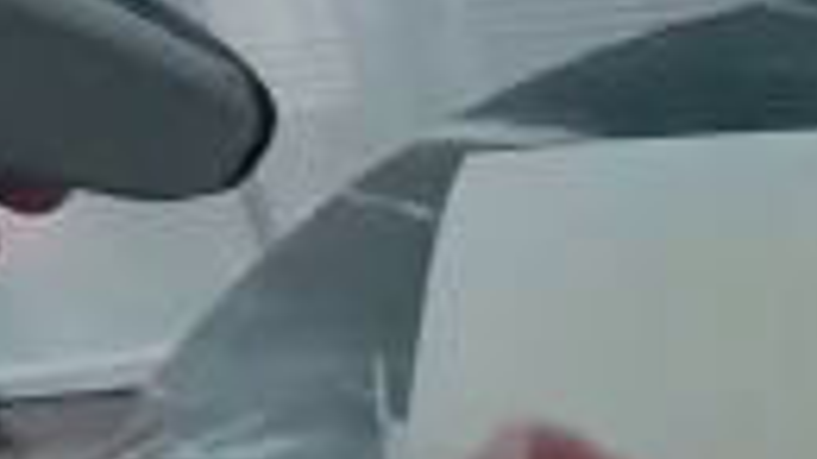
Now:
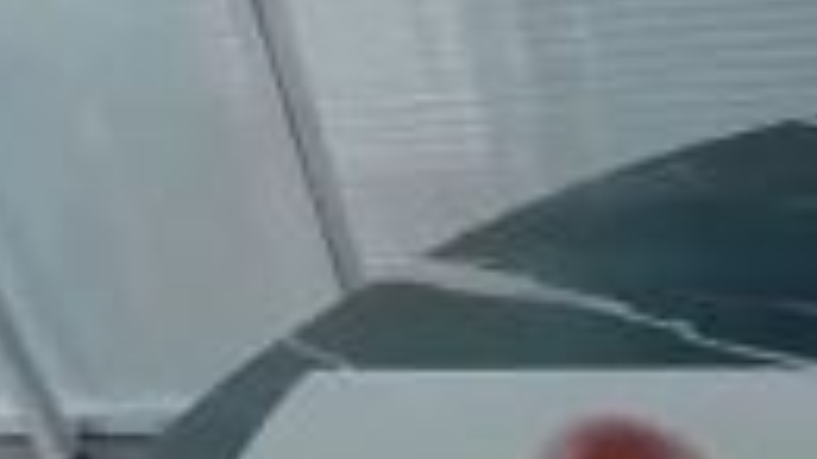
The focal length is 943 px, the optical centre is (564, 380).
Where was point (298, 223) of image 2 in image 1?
hidden
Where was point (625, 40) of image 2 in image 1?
out of view
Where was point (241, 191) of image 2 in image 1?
hidden
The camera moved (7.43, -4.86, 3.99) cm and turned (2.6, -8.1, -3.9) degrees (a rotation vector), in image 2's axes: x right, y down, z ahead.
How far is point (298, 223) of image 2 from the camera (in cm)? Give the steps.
Match in image 1: hidden, so can't triangulate
Depth ≈ 123.6 cm
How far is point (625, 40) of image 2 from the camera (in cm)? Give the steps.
Match in image 1: out of view, so can't triangulate
Depth ≈ 104.8 cm
